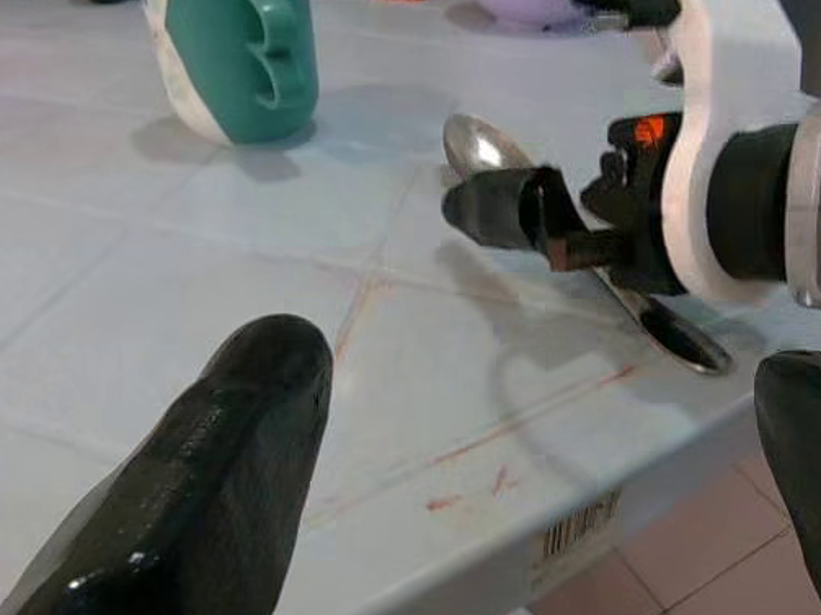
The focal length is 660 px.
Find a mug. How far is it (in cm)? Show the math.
Location: (226, 2)
Edges: (156, 41), (310, 26)
Size in pixels = √((310 − 156)² + (41 − 26)²) = 155 px
Physical size ≈ 7.1 cm
Distance = focal length × physical size / size in pixels = 660 × 7.1 / 155 = 30.2 cm
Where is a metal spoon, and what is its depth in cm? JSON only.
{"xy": [477, 146], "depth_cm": 31.0}
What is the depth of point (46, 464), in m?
0.188
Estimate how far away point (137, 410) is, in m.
0.205
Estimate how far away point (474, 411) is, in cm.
21.4
